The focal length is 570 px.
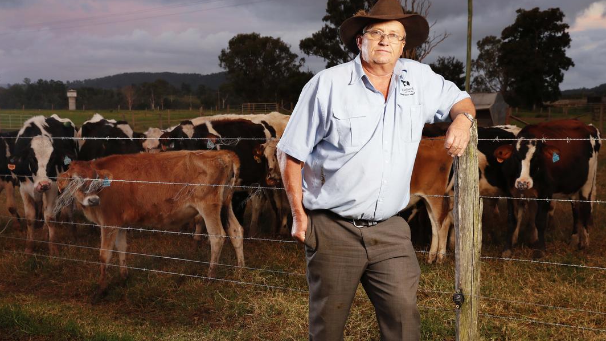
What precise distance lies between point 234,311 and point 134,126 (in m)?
34.0

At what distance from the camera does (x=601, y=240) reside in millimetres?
8159

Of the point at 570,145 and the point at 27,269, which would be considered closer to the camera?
the point at 27,269

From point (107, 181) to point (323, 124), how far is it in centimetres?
413

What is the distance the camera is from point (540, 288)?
589 cm

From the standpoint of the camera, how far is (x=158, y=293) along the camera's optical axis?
6.13 metres

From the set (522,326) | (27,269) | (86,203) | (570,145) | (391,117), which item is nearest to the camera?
(391,117)

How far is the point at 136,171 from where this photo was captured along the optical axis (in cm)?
666

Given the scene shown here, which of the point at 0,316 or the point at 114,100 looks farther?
the point at 114,100

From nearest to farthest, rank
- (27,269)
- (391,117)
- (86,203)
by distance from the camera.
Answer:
1. (391,117)
2. (86,203)
3. (27,269)

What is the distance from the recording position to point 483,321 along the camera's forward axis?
16.5 ft

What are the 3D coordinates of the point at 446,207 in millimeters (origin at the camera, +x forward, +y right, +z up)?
(7819, 1962, -503)

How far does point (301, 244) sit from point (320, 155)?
16.7 feet

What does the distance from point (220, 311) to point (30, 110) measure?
63.4 metres

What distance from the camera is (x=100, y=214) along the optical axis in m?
6.49

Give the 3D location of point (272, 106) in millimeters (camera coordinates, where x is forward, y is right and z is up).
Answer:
(50059, -2646, 5575)

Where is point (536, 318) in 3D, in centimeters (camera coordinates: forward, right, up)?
(520, 214, -135)

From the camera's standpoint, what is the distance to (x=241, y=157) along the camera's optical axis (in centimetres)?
966

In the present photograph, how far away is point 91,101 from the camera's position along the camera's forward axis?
71.6 meters

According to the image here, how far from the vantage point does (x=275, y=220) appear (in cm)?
989

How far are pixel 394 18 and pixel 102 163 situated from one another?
4.70 m

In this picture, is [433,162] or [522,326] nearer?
[522,326]

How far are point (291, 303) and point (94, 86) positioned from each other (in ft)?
246
